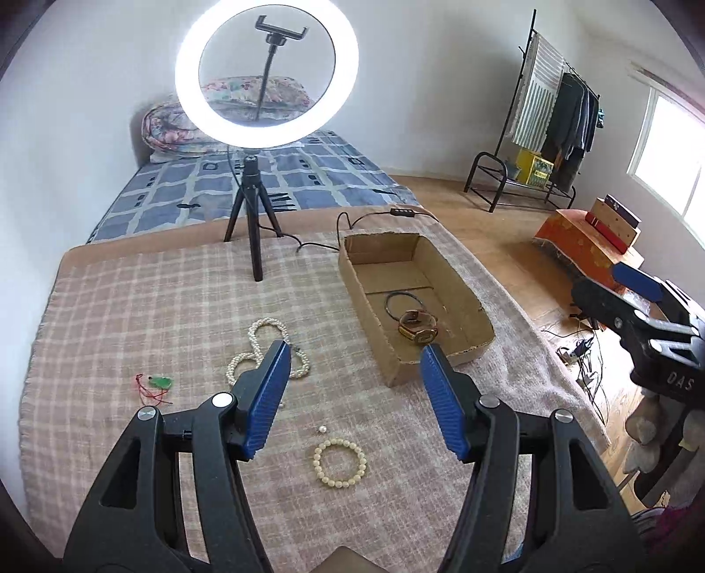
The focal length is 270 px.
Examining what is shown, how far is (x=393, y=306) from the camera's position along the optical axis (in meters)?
0.437

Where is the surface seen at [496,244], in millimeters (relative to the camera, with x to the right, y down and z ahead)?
(818, -190, 1394)

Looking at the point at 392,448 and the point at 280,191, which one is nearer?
the point at 392,448

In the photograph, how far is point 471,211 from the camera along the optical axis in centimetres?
166.7

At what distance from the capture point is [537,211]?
2.090 meters

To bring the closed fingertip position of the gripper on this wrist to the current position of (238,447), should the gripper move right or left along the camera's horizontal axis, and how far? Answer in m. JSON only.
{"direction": "left", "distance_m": 0.032}

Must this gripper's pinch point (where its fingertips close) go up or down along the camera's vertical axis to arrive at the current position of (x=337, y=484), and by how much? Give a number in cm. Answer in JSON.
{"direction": "down", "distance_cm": 18.5}

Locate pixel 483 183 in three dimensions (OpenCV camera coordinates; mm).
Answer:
(1161, -847, 2138)

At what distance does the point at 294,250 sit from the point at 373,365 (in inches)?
10.75

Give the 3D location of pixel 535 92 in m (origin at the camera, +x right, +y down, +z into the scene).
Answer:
(1.302, -1.332, 1.269)

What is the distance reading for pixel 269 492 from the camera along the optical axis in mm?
209

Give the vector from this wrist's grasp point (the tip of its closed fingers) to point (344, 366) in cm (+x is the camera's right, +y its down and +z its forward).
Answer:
(-1.2, 8.1, 21.6)

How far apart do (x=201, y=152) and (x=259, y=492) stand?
114.1cm

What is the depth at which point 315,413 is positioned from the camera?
291mm

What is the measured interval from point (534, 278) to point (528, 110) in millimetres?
1258

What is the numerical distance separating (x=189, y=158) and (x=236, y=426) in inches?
45.69

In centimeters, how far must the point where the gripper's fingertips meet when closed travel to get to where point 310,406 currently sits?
20.9

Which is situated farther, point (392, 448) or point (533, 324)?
point (533, 324)

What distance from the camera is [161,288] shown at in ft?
1.246

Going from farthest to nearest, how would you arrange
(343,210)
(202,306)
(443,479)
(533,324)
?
(343,210) → (533,324) → (202,306) → (443,479)

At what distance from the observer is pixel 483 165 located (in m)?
1.945

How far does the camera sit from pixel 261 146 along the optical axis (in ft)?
1.166

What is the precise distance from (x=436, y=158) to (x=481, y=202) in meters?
0.487

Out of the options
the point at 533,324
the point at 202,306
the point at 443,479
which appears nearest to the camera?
the point at 443,479

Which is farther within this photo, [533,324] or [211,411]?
[533,324]

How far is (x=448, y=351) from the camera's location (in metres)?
0.378

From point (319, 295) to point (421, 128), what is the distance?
5.769ft
